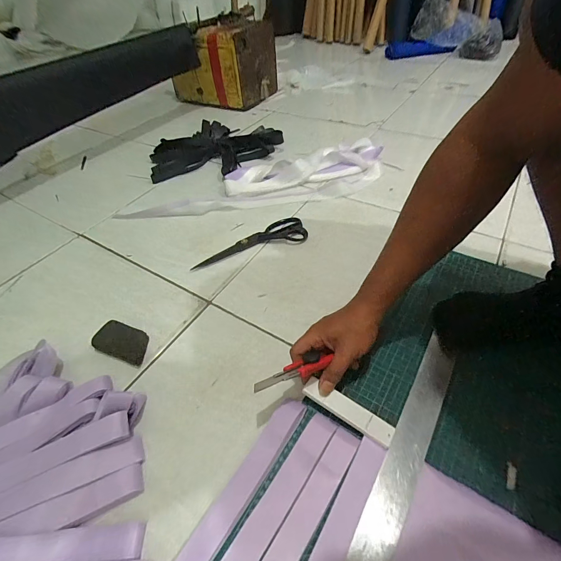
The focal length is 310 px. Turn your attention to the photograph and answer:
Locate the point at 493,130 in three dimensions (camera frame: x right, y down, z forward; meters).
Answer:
(0.208, -0.146, 0.301)

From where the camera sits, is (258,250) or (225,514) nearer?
(225,514)

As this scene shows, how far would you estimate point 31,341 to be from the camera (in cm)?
50.1

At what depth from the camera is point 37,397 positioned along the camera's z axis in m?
0.413

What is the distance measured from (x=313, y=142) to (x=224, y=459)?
2.815 feet

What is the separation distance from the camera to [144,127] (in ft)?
3.598

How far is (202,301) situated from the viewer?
0.541m

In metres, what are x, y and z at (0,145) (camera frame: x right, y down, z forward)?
(-0.765, -0.367, 0.844)

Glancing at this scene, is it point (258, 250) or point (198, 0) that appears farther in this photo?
point (198, 0)

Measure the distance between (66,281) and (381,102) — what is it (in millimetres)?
1298

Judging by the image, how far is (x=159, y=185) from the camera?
31.65 inches

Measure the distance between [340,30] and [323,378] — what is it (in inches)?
105.74

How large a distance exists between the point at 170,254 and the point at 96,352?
0.228 m

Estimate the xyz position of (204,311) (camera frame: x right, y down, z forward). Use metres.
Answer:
(-0.128, 0.053, 0.525)

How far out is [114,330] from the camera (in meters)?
0.483

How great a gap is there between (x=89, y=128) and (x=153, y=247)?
0.690m

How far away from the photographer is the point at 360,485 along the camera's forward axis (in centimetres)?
34.0

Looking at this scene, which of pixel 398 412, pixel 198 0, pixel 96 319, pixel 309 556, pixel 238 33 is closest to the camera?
pixel 309 556

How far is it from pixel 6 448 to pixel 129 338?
182 mm

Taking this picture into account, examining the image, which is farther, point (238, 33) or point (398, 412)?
point (238, 33)

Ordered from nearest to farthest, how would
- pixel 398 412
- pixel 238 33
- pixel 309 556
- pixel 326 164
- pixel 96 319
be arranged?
pixel 309 556, pixel 398 412, pixel 96 319, pixel 326 164, pixel 238 33

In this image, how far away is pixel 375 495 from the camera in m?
0.332

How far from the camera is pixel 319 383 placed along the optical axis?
0.396 m
